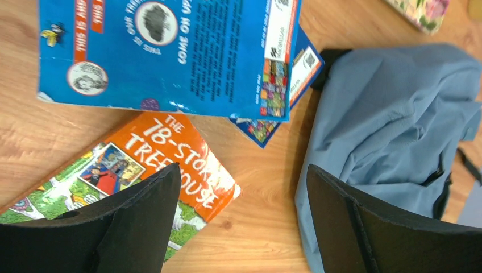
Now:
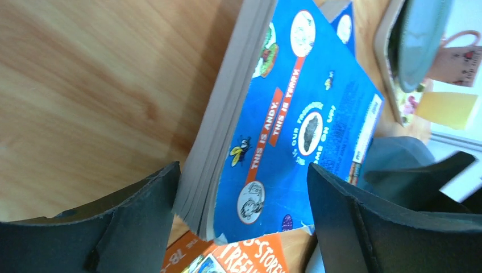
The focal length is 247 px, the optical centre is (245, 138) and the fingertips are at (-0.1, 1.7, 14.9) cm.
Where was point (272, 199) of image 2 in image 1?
[121, 81]
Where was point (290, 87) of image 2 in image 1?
out of view
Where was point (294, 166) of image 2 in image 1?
[142, 54]
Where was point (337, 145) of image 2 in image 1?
[218, 38]
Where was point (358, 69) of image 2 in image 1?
out of view
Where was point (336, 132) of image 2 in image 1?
[209, 23]
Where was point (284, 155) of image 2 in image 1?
[122, 42]
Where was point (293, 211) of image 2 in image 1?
[159, 96]
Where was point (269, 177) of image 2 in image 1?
[108, 60]
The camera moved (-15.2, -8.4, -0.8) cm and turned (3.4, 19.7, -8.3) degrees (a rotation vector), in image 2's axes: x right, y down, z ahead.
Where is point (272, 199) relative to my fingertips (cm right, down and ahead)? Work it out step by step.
Same point in image 1: (121, 81)
Lens distortion: small
Corrected for the turn = (121, 81) rotated by (-3.4, -19.7, 8.3) degrees = (3, 54)
Parallax in x = 3 - 272 = -269 px
Pixels from centre = 3 - 245 = -242 px
Depth = (focal length * move right - pixels from centre * move ahead) / parallax = (247 * (-15.2) - (-242) * (-0.8)) / (-269) = (-3754.4 - 193.6) / (-269) = -3948 / (-269) = 14.7 cm
Right of the camera = (x - centre x) * depth / focal length = (272 - 245) * 14.7 / 247 = 1.6 cm
Down from the camera = (y - centre y) * depth / focal length = (199 - 138) * 14.7 / 247 = 3.6 cm
From the fingertips = (right, down, depth) - fingertips = (1.6, 3.6, 14.7) - (-0.1, 1.7, 14.9) = (1.7, 1.9, -0.2) cm
Is that point where the fingertips would close? yes
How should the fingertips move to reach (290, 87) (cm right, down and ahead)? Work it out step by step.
Same point in image 1: out of view, so can't triangulate
Depth ~ 13.1 cm
Right of the camera = (x - centre x) * depth / focal length = (290 - 245) * 13.1 / 247 = 2.4 cm
Down from the camera = (y - centre y) * depth / focal length = (87 - 138) * 13.1 / 247 = -2.7 cm
From the fingertips = (right, down, depth) - fingertips = (2.4, -2.7, 13.1) - (-0.1, 1.7, 14.9) = (2.5, -4.4, -1.8) cm
Is that point where the fingertips would close? no
